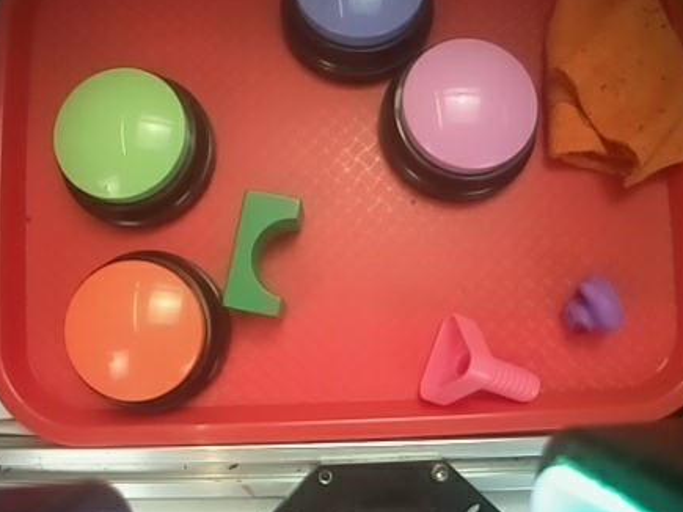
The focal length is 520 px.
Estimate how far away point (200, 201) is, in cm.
29.6
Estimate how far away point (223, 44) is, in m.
0.298
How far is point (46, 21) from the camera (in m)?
0.298
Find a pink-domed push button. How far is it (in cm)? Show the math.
Position in the image: (462, 113)
Edge pixels: (405, 178), (519, 64)
Size in pixels = sqrt((519 - 405)^2 + (178 - 64)^2) = 161 px
True size: about 8.2 cm
Depth = focal length * true size / size in pixels = 520 * 8.2 / 161 = 26.5 cm
